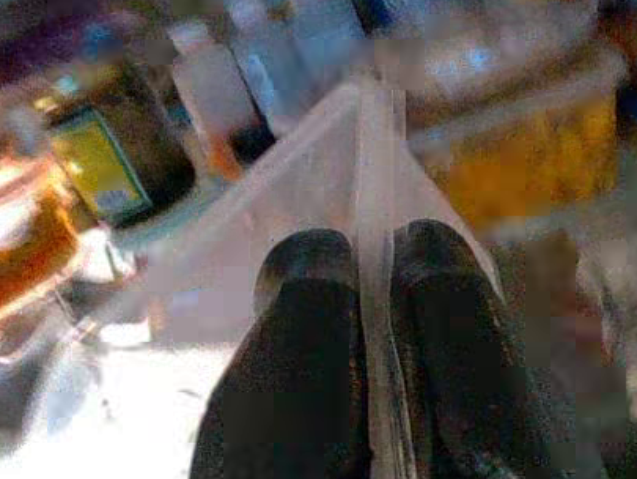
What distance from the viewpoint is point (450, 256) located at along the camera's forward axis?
85 millimetres

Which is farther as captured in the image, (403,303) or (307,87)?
(307,87)

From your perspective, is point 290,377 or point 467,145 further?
point 467,145

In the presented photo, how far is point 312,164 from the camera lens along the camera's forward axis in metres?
0.147

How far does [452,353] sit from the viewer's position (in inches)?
2.65

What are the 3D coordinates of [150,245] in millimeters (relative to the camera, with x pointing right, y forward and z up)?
(-97, 371, -3)

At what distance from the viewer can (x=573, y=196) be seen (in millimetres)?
302

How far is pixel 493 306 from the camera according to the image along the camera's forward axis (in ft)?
0.243

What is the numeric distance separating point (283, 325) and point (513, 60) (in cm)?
25.3

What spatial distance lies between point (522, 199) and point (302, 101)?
0.165 metres

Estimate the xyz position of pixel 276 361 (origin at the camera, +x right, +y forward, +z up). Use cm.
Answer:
(-0.4, 6.7, -1.2)

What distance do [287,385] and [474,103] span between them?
9.93 inches

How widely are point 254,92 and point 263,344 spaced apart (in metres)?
0.365

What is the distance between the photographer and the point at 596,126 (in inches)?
11.29

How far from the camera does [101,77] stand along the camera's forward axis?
346 millimetres

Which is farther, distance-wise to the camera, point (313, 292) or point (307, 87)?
point (307, 87)

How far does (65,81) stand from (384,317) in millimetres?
309

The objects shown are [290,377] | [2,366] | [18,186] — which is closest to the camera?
[290,377]

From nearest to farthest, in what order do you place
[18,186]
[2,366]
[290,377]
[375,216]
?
[290,377] < [375,216] < [2,366] < [18,186]

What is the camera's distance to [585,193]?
0.300 metres

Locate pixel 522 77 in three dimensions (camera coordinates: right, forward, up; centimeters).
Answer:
(9.3, 28.5, 7.3)

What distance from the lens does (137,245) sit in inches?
14.62

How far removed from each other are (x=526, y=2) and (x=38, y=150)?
0.910 feet
